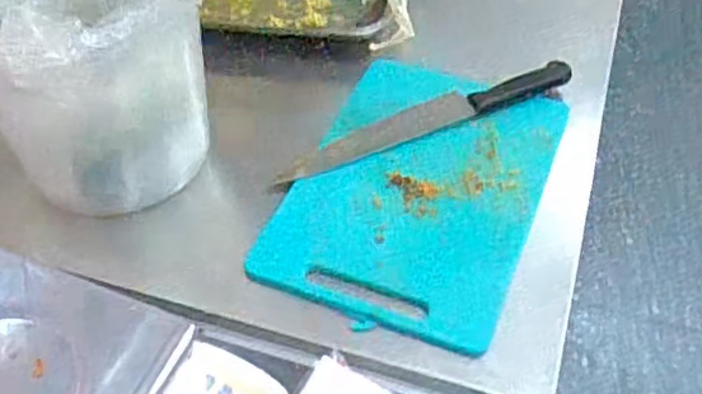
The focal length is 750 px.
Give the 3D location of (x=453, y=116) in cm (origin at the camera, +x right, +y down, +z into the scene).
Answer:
(11.7, -9.2, 85.0)

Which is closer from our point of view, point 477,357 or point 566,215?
point 477,357

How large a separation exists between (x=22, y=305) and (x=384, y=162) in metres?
0.379

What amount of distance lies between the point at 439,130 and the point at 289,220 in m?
0.210

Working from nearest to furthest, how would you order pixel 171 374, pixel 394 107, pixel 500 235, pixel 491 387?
pixel 171 374 < pixel 491 387 < pixel 500 235 < pixel 394 107

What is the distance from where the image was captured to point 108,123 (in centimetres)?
69.0

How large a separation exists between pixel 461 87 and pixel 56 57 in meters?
0.450

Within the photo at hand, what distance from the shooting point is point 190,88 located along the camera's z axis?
749 millimetres

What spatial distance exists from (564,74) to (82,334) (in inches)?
23.39

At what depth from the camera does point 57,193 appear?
0.754m

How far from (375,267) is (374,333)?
0.220 feet

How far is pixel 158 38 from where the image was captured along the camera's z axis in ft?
2.128

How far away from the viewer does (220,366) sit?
603 mm

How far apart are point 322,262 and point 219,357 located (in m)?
0.156

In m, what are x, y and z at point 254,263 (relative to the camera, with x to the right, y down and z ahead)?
(-0.092, 0.064, 0.718)

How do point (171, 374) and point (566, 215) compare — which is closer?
point (171, 374)

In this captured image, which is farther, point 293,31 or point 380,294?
point 293,31

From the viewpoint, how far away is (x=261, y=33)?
0.913 m

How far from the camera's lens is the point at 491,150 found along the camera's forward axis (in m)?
0.807

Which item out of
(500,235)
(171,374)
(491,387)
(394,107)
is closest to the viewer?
(171,374)

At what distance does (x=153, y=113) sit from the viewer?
28.22 inches

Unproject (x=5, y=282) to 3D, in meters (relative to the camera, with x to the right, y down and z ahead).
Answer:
(-0.288, 0.072, 0.622)

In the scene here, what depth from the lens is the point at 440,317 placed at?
0.679m
